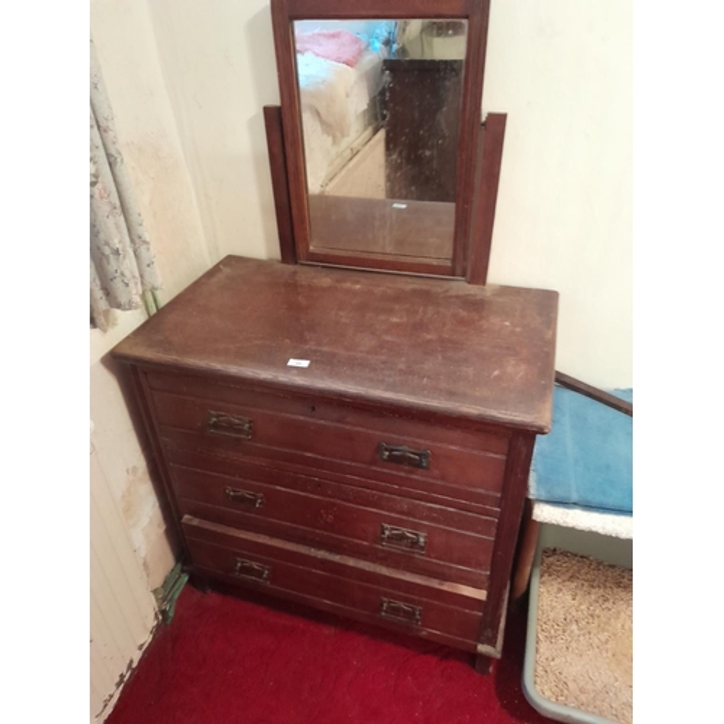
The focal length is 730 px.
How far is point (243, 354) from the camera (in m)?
1.514
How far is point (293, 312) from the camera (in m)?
1.650
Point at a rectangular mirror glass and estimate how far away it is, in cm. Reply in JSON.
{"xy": [381, 133], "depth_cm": 161.5}
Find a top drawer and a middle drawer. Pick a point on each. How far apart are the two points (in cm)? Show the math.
Top drawer: pixel (326, 433), depth ≈ 151.4 cm
Middle drawer: pixel (341, 519), depth ≈ 164.3 cm
Gap in the image plane ≈ 20.5 cm
Depth gap = 164.3 − 151.4 = 12.9 cm
Straight-line distance = √(gap in the image plane² + depth gap²) = √(20.5² + 12.9²) = 24.2 cm
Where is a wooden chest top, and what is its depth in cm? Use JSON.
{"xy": [365, 339], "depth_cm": 154.4}
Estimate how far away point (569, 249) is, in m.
1.682
